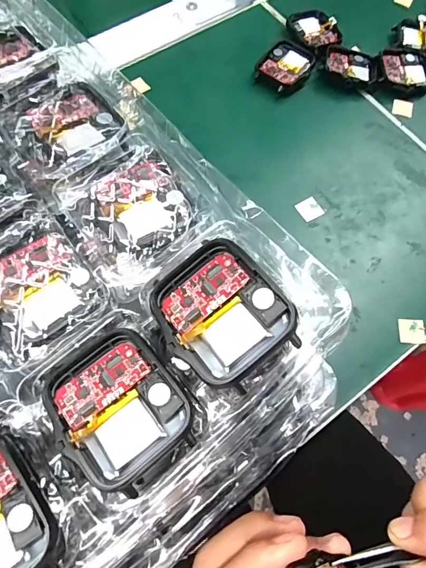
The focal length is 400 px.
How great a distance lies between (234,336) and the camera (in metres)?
0.129

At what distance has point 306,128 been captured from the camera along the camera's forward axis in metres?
0.300

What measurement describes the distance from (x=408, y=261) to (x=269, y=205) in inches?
3.96

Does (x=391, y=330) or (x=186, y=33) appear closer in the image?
(x=391, y=330)

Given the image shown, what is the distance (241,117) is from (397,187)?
0.417 ft

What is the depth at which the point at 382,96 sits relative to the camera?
314mm

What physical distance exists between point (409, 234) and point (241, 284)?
0.190 m

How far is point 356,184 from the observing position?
28.6cm

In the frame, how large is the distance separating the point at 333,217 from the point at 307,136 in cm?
7.0

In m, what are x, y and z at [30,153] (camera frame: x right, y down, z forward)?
(-0.076, -0.054, 0.165)

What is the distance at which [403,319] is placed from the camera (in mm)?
251

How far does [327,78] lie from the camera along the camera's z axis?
1.025 feet

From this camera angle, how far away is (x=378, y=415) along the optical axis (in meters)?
0.925

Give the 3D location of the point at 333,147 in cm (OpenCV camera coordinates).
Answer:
(9.0, -10.2, 29.6)

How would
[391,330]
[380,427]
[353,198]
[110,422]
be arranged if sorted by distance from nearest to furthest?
[110,422], [391,330], [353,198], [380,427]

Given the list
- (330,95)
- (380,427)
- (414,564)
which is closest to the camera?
(414,564)

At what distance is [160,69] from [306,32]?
0.127 m

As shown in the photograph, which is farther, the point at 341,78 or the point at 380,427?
the point at 380,427

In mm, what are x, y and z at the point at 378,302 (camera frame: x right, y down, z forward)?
(106, 12, 254)

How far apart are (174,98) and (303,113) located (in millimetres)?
101

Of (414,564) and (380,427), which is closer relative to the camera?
(414,564)

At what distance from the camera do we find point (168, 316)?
0.444ft

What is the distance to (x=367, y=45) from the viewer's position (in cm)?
34.2
